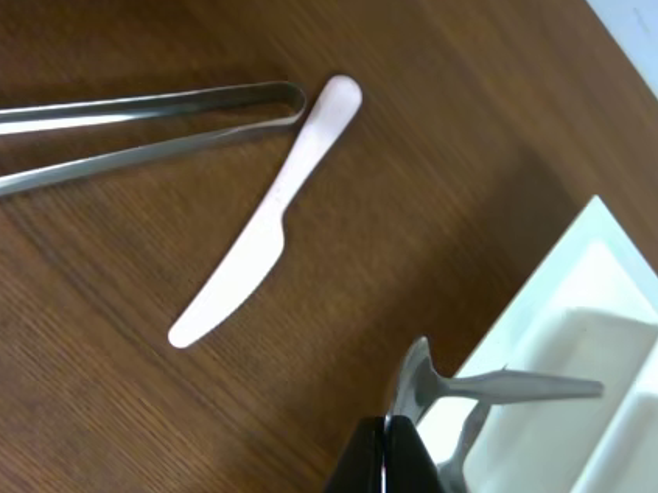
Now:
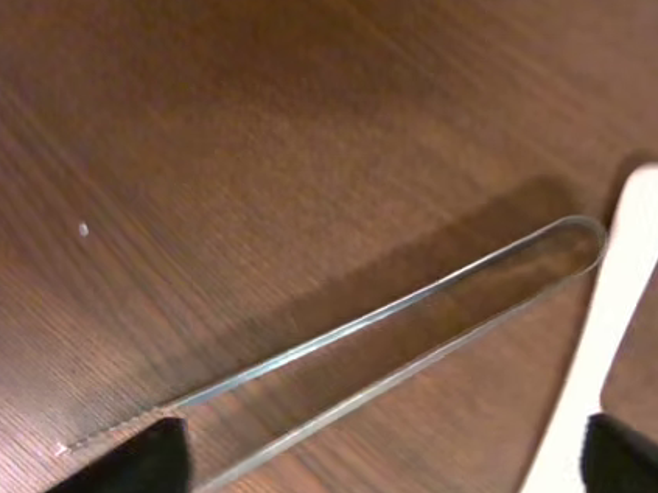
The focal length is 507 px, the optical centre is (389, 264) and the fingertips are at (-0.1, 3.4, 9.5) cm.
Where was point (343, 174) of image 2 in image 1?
[113, 7]
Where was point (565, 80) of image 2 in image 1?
[304, 9]
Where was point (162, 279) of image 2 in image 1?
out of view
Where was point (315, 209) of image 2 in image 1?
[80, 24]
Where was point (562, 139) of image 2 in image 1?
[294, 44]
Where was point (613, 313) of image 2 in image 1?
[305, 160]
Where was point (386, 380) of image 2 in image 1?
[121, 152]
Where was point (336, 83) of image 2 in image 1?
out of view
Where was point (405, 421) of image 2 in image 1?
[125, 206]
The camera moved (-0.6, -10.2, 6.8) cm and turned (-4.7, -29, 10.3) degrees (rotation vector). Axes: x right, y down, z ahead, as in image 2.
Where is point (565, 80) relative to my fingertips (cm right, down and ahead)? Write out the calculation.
In image 1: (304, 9)
Lens distortion: small
With the camera's turn undone = (304, 9) rotated by (4.7, 29, -10.3) degrees = (516, -56)
Disparity in y = -56 - 80 = -136 px
Pixels from centre = -56 - 264 = -320 px
Depth = (focal length · move down - pixels from centre · move ahead) / disparity = (507 · (-10.2) - (-320) · 6.8) / (-136) = (-5171.4 - (-2176)) / (-136) = -2995.4 / (-136) = 22.0 cm
Right of the camera = (x - centre x) · depth / focal length = (565 - 389) · 22.0 / 507 = 7.6 cm
Down from the camera = (y - centre y) · depth / focal length = (80 - 264) · 22.0 / 507 = -8.0 cm
From the fingertips = (right, down, depth) - fingertips = (7.6, -8.0, 22.0) - (-0.1, 3.4, 9.5) = (7.7, -11.4, 12.5) cm
Is that point where the fingertips would close? no
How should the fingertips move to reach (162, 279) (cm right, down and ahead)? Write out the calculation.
In image 1: out of view, so can't triangulate
Estimated depth ≈ 22.0 cm
Right of the camera = (x - centre x) · depth / focal length = (162 - 389) · 22.0 / 507 = -9.9 cm
Down from the camera = (y - centre y) · depth / focal length = (279 - 264) · 22.0 / 507 = 0.7 cm
From the fingertips = (right, down, depth) - fingertips = (-9.9, 0.7, 22.0) - (-0.1, 3.4, 9.5) = (-9.8, -2.7, 12.5) cm
Is that point where the fingertips would close? no
